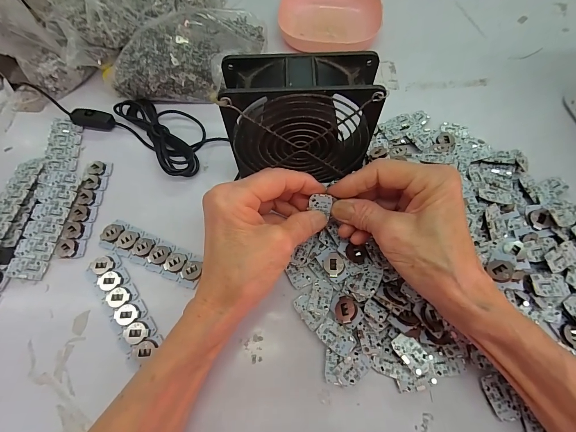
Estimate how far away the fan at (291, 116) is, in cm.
25.1
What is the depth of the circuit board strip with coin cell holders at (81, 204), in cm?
28.8
